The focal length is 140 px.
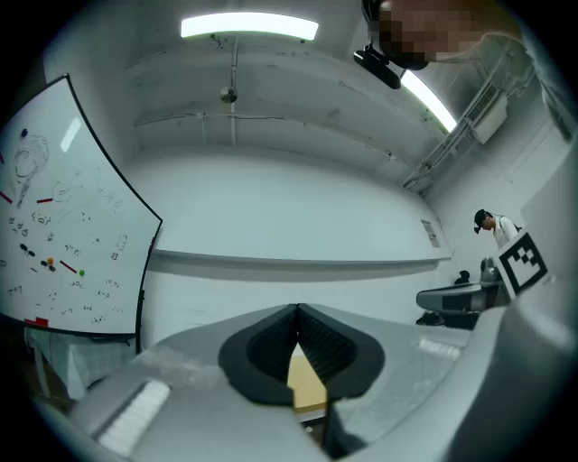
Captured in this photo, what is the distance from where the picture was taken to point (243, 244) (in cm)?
98.7

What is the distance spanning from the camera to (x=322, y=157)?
6.075 feet

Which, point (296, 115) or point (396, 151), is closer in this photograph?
point (296, 115)

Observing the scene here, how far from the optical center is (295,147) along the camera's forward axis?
1.713 m

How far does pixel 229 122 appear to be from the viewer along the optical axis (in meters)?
1.325

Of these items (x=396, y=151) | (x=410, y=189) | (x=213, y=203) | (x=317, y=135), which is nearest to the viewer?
(x=213, y=203)

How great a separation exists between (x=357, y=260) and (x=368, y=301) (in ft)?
1.436

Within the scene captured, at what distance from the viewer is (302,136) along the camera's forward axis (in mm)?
1576

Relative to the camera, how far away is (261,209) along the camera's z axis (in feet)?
3.862

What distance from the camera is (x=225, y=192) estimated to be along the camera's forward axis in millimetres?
1190

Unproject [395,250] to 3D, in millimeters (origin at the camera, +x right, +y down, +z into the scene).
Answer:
(1158, 203, 1307)

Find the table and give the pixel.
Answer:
[307, 390]

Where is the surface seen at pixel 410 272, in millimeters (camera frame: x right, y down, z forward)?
(1535, 526, 1394)

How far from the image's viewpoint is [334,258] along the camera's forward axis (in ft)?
3.601

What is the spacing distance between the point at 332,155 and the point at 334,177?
0.428 meters

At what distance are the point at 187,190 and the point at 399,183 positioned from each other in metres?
3.307

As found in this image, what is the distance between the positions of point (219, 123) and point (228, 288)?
6.174 ft

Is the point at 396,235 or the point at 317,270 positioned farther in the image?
the point at 396,235
